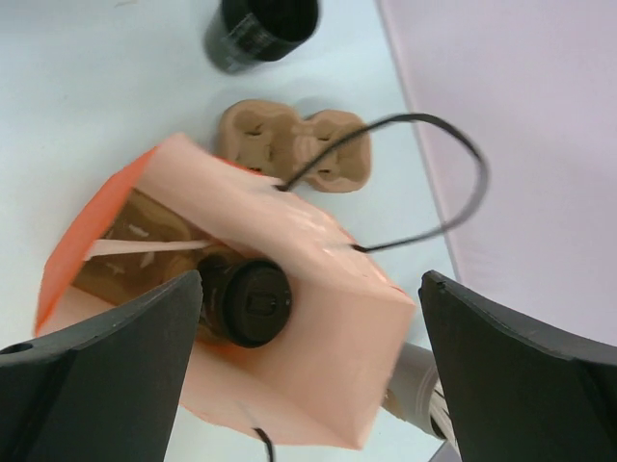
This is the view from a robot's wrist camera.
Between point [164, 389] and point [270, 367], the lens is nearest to point [164, 389].
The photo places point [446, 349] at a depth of 120 millimetres.
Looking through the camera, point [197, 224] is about 399 millimetres away.
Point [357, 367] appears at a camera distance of 294 millimetres.
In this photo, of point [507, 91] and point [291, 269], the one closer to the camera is point [291, 269].
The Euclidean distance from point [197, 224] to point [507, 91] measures 478 millimetres.
